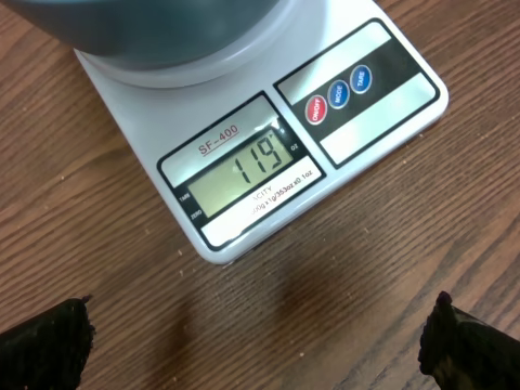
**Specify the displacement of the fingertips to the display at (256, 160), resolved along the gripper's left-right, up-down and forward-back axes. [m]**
The move is 0.003 m left, 0.010 m up and 0.096 m forward.

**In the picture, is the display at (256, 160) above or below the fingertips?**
In the picture, the display at (256, 160) is above the fingertips.

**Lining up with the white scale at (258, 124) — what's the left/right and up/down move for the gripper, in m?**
Move 0.002 m left and 0.026 m up.

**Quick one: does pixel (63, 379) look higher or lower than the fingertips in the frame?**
Pixel (63, 379) is lower in the frame.

